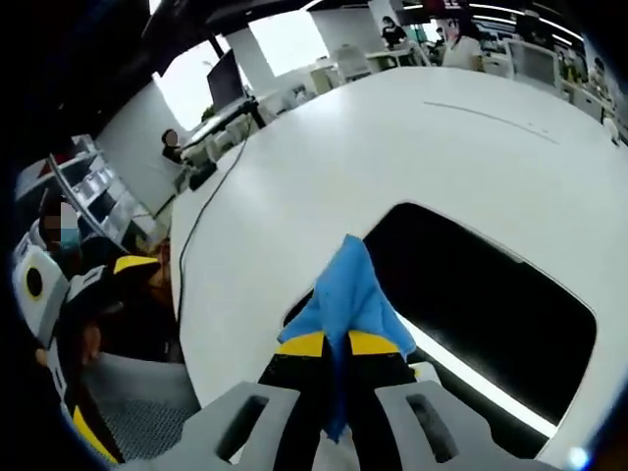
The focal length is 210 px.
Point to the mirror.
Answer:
(491,304)

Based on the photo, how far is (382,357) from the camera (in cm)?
7.9

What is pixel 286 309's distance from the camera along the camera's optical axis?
0.533 ft

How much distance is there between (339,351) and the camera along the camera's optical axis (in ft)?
0.312

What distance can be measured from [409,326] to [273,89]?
5.032 metres

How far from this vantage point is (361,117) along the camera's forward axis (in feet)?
1.189

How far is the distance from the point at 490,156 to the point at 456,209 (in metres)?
0.117

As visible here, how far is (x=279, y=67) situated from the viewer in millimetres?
3362

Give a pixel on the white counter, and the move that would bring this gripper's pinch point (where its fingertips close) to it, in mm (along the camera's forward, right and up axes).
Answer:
(324,157), offset (168, -16, 180)

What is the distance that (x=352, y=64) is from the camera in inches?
95.88

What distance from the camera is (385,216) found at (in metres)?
0.178

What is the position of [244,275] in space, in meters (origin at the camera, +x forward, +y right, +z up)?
(0.203, -0.086, -0.037)

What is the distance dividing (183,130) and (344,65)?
10.624 feet

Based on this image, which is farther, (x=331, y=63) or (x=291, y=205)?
(x=331, y=63)

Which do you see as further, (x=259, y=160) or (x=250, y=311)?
(x=259, y=160)

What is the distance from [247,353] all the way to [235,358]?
1.5 cm

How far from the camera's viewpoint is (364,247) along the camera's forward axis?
0.131m

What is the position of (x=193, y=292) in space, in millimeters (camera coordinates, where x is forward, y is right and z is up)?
(218, -169, -67)

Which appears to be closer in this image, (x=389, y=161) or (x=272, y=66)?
(x=389, y=161)
